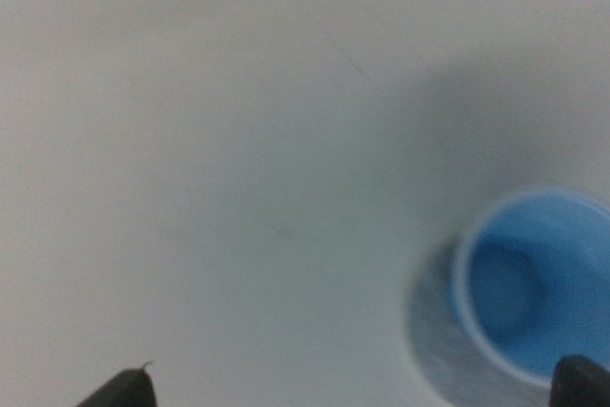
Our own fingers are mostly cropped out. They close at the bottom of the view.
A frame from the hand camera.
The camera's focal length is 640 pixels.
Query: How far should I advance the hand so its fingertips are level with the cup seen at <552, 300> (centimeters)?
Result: 15
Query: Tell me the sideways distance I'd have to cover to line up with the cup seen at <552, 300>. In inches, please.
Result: 4 to the right
